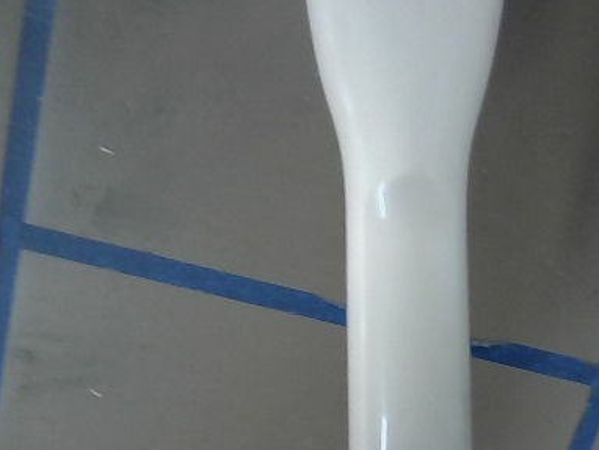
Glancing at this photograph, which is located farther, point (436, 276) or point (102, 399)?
point (102, 399)

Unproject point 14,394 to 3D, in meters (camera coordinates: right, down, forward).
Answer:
(-0.111, 0.066, 0.289)

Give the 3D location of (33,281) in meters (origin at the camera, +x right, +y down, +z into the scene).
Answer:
(-0.099, 0.021, 0.278)

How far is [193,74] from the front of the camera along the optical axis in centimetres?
26.0

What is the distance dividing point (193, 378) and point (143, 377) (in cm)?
1.9

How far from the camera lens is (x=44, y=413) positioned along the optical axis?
29.0 cm

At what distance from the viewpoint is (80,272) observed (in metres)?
0.28

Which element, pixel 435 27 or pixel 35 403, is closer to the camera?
pixel 435 27

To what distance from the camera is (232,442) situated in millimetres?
292

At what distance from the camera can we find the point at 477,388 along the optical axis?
284 millimetres

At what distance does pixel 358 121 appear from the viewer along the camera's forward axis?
137 millimetres

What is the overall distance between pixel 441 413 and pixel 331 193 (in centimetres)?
14.5

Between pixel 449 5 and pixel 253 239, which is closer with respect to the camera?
pixel 449 5

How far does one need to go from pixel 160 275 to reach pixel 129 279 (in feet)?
0.04

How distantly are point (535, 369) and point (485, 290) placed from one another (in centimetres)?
4.0

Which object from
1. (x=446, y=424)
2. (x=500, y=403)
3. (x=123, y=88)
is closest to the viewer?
(x=446, y=424)

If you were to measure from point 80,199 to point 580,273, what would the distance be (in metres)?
0.19

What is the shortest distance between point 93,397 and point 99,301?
40mm

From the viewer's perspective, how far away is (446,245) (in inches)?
5.25

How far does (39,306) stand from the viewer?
280 mm

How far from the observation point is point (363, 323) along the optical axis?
5.41 inches

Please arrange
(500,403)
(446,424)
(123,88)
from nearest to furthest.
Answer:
(446,424) → (123,88) → (500,403)

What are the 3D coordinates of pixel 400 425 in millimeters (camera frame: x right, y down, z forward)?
(19, 37, 131)
